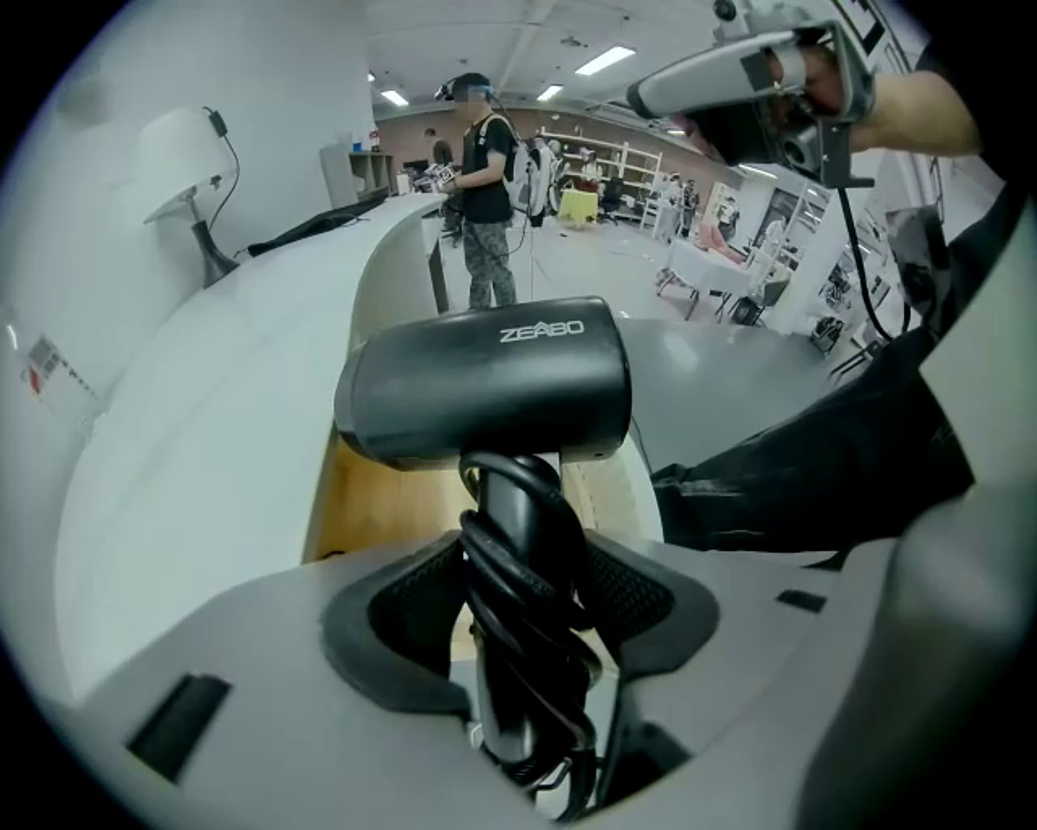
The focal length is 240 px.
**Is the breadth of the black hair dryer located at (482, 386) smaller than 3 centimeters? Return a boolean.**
False

